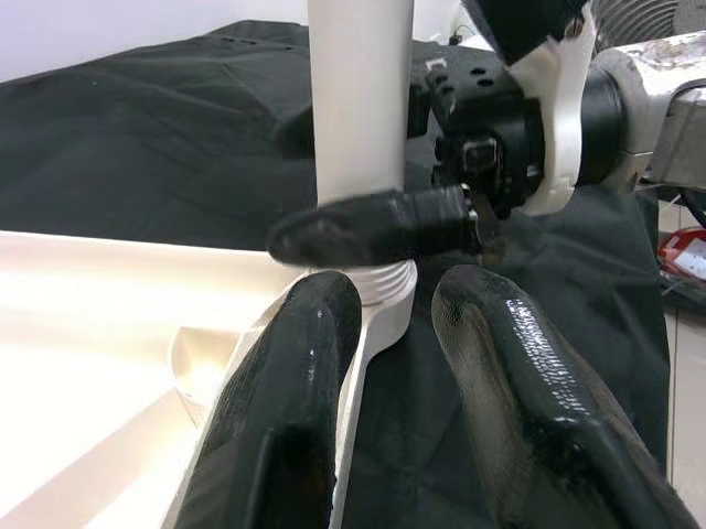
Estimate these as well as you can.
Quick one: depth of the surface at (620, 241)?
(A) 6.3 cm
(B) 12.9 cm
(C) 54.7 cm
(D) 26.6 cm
(D)
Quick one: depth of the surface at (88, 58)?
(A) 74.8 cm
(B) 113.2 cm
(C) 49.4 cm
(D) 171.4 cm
(C)
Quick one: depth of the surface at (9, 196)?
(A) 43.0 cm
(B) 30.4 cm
(B)
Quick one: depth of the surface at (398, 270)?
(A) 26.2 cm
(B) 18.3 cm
(B)
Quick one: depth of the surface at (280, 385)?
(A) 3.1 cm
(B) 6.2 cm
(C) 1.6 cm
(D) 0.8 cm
(B)
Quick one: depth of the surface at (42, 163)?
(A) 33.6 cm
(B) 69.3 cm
(A)
